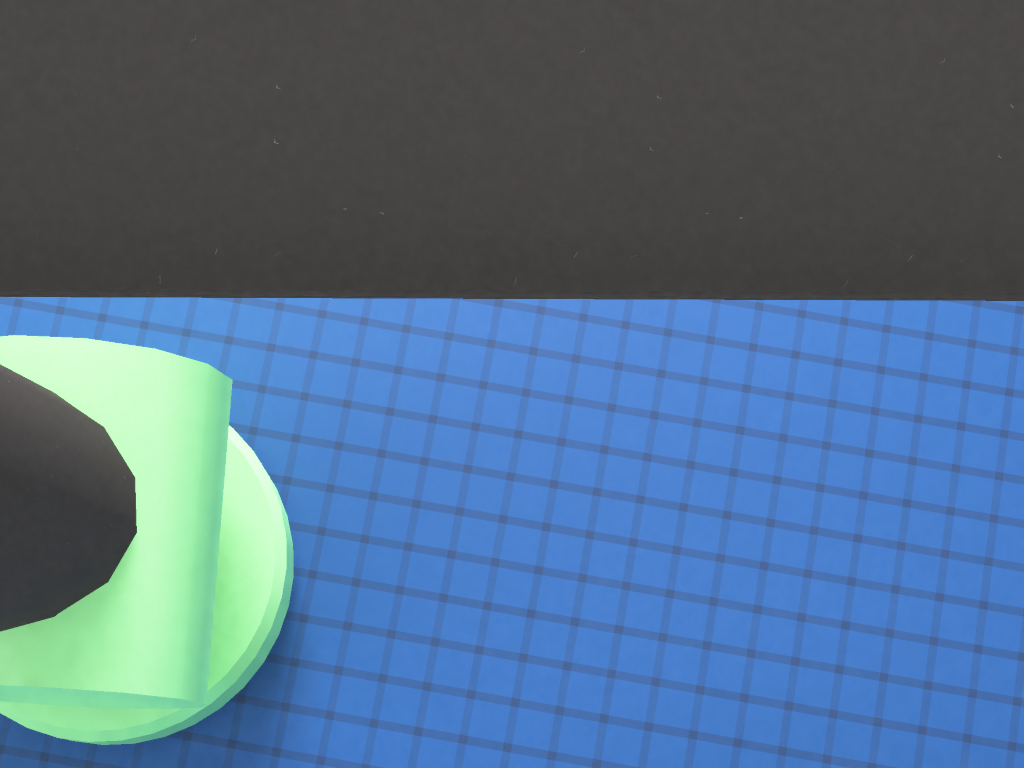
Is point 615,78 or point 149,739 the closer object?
point 615,78

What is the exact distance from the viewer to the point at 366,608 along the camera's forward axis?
781mm

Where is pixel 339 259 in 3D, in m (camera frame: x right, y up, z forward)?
(-0.025, 0.018, 0.276)

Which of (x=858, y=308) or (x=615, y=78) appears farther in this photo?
(x=858, y=308)

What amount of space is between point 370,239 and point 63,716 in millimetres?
510

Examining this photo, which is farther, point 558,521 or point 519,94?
point 558,521

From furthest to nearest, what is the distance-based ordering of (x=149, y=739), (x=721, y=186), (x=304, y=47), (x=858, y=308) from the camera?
(x=858, y=308)
(x=149, y=739)
(x=721, y=186)
(x=304, y=47)

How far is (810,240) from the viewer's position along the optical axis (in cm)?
28.4

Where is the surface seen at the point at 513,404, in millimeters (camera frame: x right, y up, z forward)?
(1, -9, 801)

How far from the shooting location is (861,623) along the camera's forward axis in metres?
0.781

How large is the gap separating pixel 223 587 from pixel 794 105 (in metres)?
0.517

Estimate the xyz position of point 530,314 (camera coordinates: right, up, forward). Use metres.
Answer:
(0.008, 0.030, 0.810)

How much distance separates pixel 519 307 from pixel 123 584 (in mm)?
240

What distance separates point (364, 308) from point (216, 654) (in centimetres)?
16.2

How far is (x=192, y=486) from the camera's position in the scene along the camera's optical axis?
66.5 centimetres

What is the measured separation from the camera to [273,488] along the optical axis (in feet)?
2.495

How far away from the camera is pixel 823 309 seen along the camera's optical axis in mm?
812

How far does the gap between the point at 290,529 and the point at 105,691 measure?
0.556 feet

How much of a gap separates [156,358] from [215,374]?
0.031m

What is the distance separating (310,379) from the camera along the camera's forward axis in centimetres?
80.3

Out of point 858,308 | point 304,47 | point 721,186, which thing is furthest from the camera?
point 858,308

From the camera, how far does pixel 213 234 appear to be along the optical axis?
267 mm

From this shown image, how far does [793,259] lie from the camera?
0.289m
